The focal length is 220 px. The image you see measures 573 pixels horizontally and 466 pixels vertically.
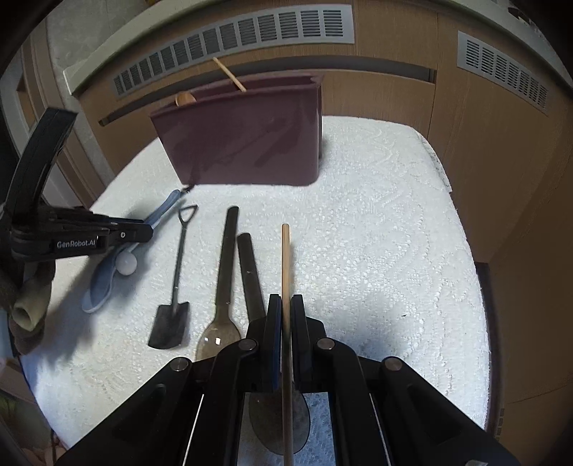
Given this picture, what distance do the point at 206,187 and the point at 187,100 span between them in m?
0.12

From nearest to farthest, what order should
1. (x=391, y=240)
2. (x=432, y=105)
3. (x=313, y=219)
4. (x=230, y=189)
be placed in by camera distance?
(x=391, y=240) → (x=313, y=219) → (x=230, y=189) → (x=432, y=105)

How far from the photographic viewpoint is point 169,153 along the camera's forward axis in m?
0.22

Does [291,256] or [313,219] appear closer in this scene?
[291,256]

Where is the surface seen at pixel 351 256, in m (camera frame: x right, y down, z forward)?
(0.051, 0.011, 0.164)

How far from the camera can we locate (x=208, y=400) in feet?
0.15

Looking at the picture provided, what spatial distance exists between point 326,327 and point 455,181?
48.8cm

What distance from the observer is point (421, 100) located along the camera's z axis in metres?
0.28

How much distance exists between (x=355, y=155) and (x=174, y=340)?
0.909ft

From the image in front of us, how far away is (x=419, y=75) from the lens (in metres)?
0.25

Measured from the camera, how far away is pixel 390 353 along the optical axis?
11.5cm

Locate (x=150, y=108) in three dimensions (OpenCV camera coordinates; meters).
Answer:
(-0.336, -0.336, 0.399)

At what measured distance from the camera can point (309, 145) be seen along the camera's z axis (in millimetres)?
190

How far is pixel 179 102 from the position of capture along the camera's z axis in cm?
21.2

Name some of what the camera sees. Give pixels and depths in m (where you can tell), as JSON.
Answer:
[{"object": "clear brown spoon", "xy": [224, 272]}, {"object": "white lace cloth", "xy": [376, 233]}, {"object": "dark-handled utensil", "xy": [251, 272], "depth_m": 0.161}, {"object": "white ball", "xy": [127, 264], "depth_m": 0.168}, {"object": "small shovel-shaped spoon", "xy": [174, 287], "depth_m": 0.165}, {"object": "maroon utensil holder", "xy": [244, 136], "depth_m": 0.190}]

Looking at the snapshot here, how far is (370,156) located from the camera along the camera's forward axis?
25.2 centimetres

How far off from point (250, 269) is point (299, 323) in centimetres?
8.1
